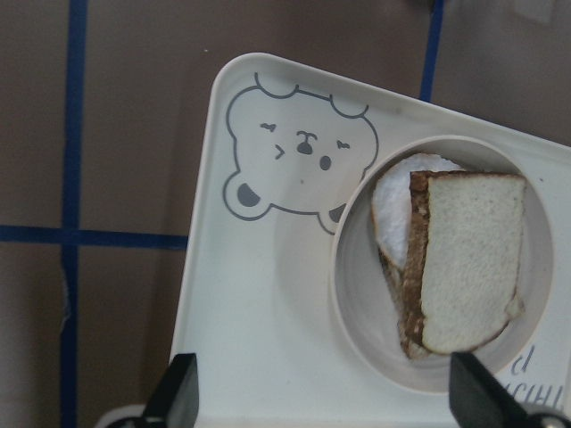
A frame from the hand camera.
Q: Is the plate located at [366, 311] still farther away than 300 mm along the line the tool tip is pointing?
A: No
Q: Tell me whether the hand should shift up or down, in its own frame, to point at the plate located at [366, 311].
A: Down
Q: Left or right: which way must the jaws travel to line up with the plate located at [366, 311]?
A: right
